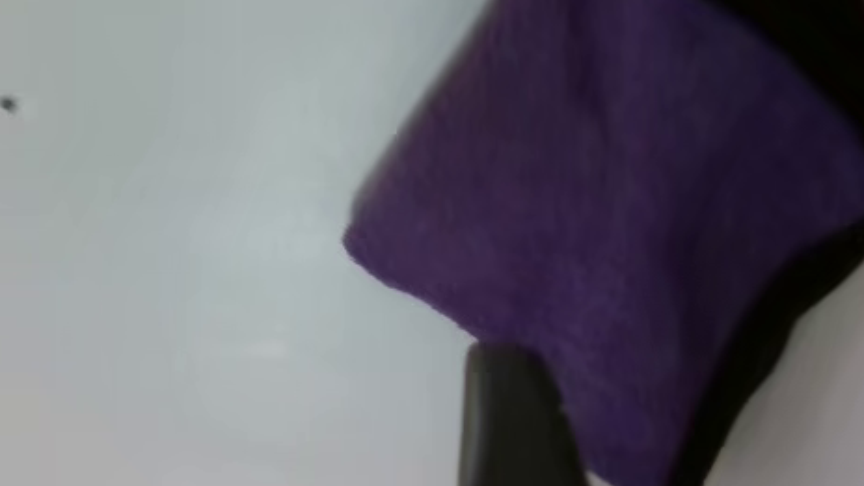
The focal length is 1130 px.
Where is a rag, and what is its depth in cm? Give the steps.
Location: (632, 216)
Edge pixels: (473, 33), (834, 286)
Size in pixels = sqrt((834 - 473)^2 + (286 - 33)^2) = 441 px
Physical size ≈ 10.2 cm
Depth = focal length * physical size / size in pixels = 1130 * 10.2 / 441 = 26.1 cm
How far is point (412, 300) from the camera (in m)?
0.288
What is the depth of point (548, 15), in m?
0.246
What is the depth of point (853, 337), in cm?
27.6
